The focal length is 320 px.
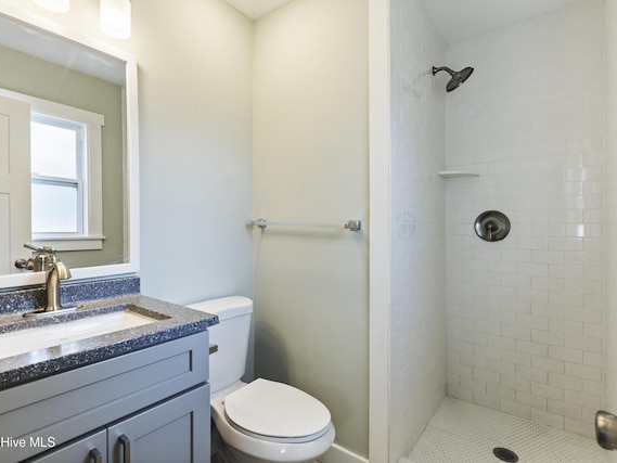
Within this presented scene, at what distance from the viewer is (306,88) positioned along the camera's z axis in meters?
1.74

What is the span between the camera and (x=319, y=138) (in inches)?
66.8

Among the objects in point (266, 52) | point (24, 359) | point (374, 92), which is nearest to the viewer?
point (24, 359)

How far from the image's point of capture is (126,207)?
1.41 metres

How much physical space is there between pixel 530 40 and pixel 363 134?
138 centimetres

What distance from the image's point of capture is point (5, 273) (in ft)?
3.65

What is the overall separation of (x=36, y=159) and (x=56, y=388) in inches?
33.9

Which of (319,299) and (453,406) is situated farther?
(453,406)

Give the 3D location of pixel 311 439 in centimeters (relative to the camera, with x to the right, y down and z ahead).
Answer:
(1, 77, 121)

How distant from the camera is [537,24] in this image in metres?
1.97

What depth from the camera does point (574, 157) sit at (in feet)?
6.16

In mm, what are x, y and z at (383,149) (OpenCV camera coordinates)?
(335, -369, 1459)

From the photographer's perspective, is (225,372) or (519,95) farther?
(519,95)

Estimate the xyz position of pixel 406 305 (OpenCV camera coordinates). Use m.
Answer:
(0.49, 0.37, 1.63)

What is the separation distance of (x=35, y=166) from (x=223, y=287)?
1.00 meters

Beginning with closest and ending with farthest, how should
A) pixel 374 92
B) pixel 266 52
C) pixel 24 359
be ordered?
pixel 24 359 < pixel 374 92 < pixel 266 52

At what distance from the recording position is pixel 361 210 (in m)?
1.56

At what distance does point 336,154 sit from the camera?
164 centimetres

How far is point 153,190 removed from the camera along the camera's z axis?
1.51 meters

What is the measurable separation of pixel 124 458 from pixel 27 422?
265 mm

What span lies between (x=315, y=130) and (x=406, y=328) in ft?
3.66

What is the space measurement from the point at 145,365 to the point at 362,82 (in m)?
1.45

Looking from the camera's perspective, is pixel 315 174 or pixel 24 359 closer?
pixel 24 359
